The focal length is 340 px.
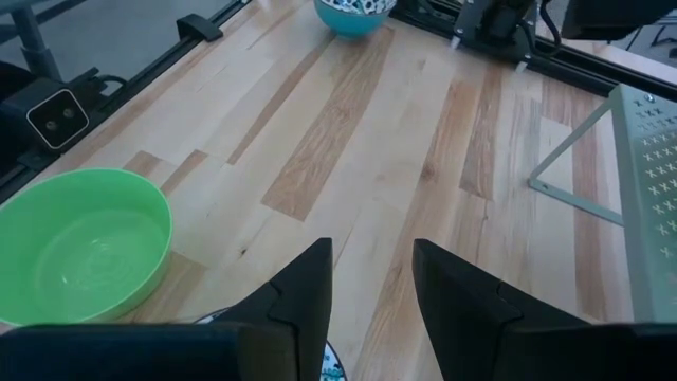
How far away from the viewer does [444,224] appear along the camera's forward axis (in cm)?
34.6

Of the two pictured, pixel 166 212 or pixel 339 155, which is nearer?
pixel 166 212

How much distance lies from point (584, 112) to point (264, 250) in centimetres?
49.3

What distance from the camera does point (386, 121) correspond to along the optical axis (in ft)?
1.368

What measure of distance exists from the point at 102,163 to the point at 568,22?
37.5 cm

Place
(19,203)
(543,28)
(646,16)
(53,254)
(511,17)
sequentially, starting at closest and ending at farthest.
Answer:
(646,16), (19,203), (53,254), (511,17), (543,28)

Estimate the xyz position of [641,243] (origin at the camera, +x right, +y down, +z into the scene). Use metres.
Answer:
(0.175, 0.029, 0.196)

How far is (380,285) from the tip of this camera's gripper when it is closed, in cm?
20.1

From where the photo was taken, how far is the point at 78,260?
269 mm

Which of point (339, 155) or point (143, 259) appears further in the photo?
point (339, 155)

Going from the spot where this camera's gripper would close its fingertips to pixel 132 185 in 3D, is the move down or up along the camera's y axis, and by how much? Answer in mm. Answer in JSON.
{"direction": "up", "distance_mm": 25}

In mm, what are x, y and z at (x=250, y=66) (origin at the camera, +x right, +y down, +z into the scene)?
(-111, -161, 432)

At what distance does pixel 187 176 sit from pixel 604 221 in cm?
45.0

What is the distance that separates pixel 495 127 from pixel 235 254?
0.356m

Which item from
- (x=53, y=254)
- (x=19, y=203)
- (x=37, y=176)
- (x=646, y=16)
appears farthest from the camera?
(x=37, y=176)

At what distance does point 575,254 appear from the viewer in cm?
35.1

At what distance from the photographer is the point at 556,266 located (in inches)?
13.37

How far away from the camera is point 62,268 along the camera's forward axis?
263mm

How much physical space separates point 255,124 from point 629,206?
333 mm

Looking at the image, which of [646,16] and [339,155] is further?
[339,155]

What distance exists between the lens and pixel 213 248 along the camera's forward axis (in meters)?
0.293

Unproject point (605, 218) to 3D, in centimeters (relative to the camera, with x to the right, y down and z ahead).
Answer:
(30.3, 2.8, 38.5)

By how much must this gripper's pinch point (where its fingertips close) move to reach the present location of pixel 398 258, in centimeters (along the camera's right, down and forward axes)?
(4.5, 4.1, 20.7)

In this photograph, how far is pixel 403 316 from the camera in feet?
0.939

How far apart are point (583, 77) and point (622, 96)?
0.299 metres

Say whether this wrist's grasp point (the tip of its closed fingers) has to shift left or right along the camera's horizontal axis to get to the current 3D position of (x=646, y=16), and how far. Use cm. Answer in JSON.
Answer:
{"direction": "right", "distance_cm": 13.1}

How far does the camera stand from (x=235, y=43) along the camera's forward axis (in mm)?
452
